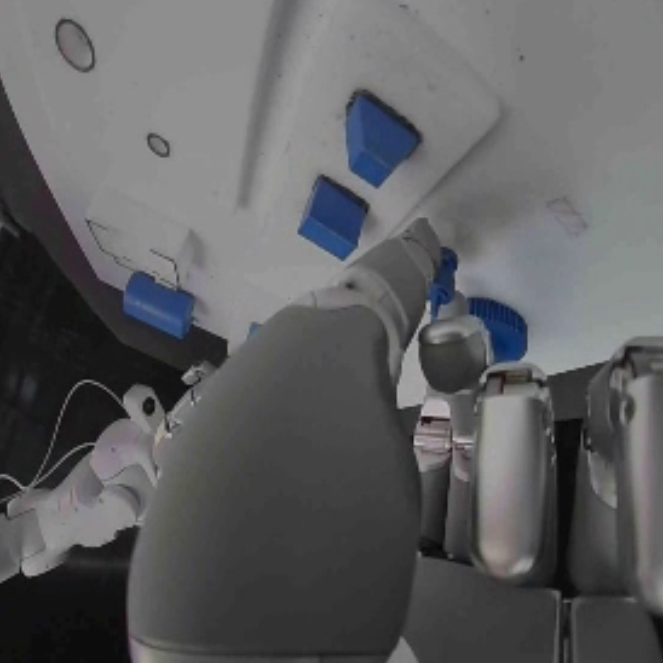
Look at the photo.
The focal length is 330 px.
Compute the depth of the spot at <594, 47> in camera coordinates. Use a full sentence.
Measured from the camera, the spot at <594, 47> is 0.056 m away.

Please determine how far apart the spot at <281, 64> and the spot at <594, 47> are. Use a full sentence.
The spot at <594, 47> lies at a distance from the spot at <281, 64> of about 0.092 m.

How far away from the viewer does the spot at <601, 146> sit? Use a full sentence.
Judging by eye, the spot at <601, 146> is 0.075 m from the camera.

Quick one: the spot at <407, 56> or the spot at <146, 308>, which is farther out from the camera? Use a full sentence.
From the camera's viewpoint, the farther of the spot at <146, 308> and the spot at <407, 56> is the spot at <146, 308>.

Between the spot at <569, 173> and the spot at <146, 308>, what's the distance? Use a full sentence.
The direct distance between the spot at <569, 173> and the spot at <146, 308> works out to 0.287 m.

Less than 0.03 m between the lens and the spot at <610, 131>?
no

